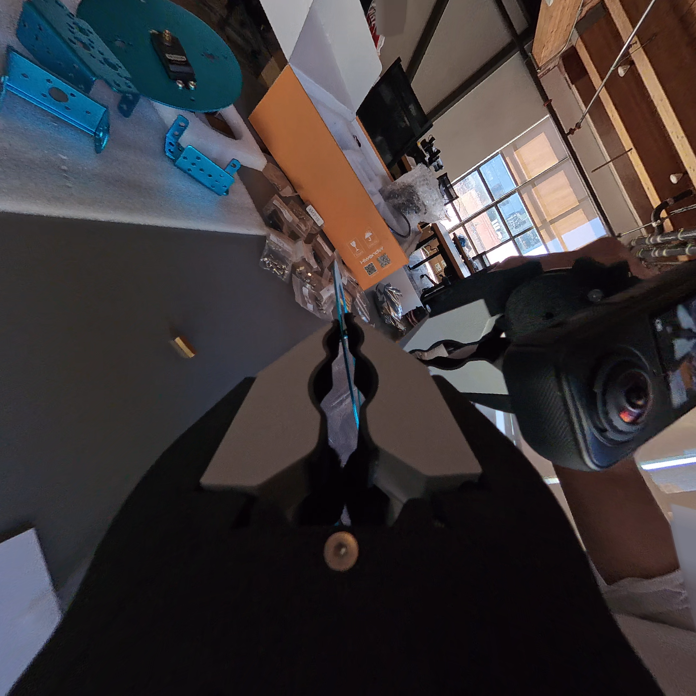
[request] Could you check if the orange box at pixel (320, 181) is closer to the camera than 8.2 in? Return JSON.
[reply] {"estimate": false}
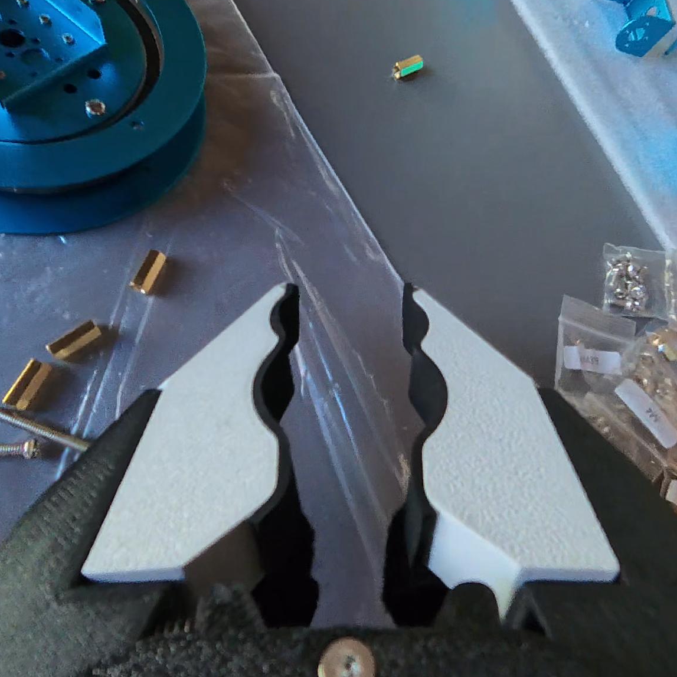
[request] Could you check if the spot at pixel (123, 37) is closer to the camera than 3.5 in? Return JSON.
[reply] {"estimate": false}
